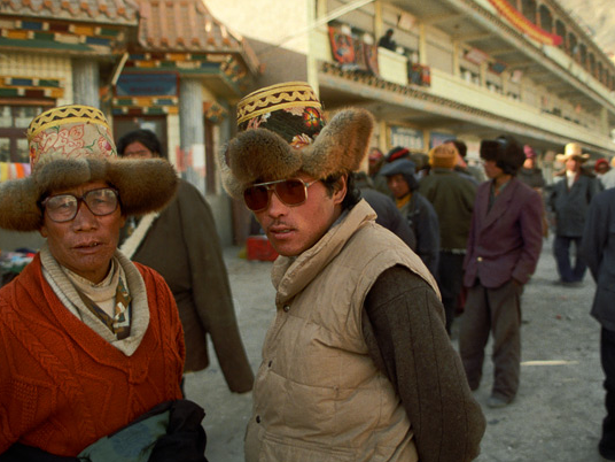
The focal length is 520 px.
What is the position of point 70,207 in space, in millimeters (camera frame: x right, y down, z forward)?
(-687, -68, 1472)

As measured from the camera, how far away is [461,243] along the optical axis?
5.41 meters

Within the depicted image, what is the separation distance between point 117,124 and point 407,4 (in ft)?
34.0

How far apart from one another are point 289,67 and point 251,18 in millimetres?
1605

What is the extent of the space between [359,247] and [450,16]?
1814 cm

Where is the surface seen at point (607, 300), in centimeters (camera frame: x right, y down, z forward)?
(178, 41, 317)

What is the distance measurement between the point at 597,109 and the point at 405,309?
162 ft

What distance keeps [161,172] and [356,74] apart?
11791 millimetres

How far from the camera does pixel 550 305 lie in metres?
6.86

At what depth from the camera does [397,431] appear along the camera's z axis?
1321mm

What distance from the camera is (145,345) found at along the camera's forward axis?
5.00ft

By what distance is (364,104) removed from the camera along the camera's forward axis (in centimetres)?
1507

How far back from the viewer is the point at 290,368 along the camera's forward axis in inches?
54.0

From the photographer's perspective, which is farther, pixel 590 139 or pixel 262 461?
pixel 590 139

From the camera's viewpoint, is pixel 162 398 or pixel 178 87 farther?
pixel 178 87

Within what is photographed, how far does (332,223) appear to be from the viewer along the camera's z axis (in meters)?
1.53

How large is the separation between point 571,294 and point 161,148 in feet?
21.2

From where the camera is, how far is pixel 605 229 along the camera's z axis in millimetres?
3342

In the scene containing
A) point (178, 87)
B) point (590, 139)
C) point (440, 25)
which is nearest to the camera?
point (178, 87)

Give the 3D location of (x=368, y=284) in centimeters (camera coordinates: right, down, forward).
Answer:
(15, 13, 126)

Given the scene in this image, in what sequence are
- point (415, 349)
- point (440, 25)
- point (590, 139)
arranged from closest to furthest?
point (415, 349)
point (440, 25)
point (590, 139)

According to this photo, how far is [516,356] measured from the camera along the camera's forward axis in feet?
13.1

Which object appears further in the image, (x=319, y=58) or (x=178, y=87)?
(x=319, y=58)
